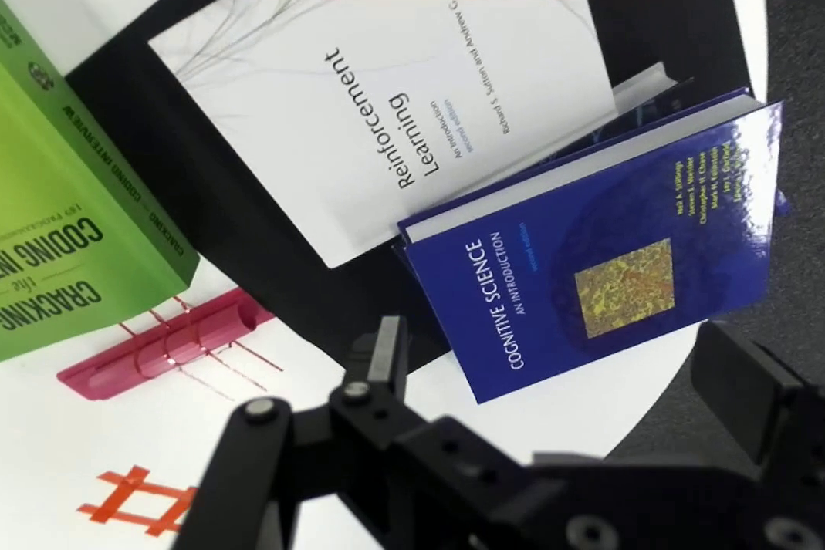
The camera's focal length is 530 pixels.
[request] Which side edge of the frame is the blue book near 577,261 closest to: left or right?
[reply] right
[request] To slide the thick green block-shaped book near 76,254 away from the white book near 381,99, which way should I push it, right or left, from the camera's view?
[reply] left
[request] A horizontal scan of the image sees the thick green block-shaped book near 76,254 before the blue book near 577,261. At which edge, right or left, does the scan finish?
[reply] right
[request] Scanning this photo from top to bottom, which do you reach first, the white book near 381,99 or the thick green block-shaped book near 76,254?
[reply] the white book
